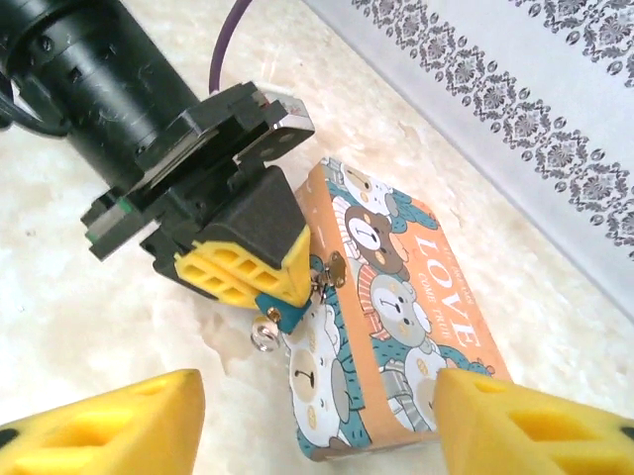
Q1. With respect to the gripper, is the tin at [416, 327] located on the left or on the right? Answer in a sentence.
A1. To line up with the tin at [416, 327], the gripper must shift right.

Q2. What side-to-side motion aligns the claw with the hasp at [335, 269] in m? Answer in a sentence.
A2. Measured left/right from the fingertips, the hasp at [335, 269] sits 0.010 meters to the right.

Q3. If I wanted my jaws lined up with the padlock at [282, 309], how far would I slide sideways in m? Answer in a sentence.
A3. The left/right gap between the gripper fingers and the padlock at [282, 309] measures 0.017 meters to the left.

